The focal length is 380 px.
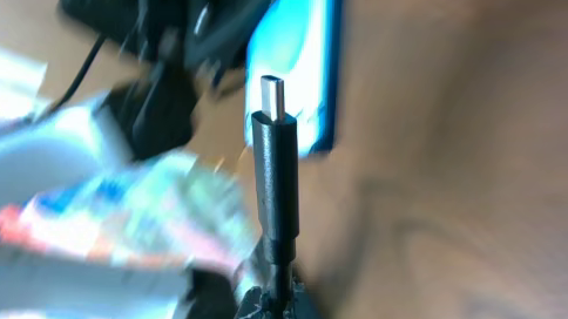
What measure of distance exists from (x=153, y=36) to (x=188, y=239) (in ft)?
2.860

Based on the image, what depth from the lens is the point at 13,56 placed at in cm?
75.7

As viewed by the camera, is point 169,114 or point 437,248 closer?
point 169,114

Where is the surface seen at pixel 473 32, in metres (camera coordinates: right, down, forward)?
(0.197, -0.132, 0.408)

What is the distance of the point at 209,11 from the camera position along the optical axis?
187 mm

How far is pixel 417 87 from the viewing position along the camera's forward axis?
45.6cm

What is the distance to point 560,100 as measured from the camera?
0.988ft

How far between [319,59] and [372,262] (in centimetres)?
33.9

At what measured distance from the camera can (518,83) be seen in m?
0.339

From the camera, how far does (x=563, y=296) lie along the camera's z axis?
0.824ft

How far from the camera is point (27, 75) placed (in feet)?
2.552

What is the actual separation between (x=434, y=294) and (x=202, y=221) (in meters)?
0.771

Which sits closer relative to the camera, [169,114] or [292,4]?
[292,4]

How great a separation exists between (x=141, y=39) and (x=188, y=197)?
0.809m

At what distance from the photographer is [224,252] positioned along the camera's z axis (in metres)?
1.055

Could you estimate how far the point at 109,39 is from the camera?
27.3 cm

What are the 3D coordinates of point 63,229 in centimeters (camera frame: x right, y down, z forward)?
(-56.2, 17.8, 93.6)

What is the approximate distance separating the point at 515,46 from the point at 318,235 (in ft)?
1.041

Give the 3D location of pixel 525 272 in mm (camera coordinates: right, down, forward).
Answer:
(174, 82, 277)

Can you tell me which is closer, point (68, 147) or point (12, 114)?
point (68, 147)

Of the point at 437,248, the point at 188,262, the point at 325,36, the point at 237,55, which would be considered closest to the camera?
the point at 325,36

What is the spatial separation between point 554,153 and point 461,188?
0.079 meters

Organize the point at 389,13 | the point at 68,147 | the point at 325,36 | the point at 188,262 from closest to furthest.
the point at 325,36
the point at 68,147
the point at 389,13
the point at 188,262
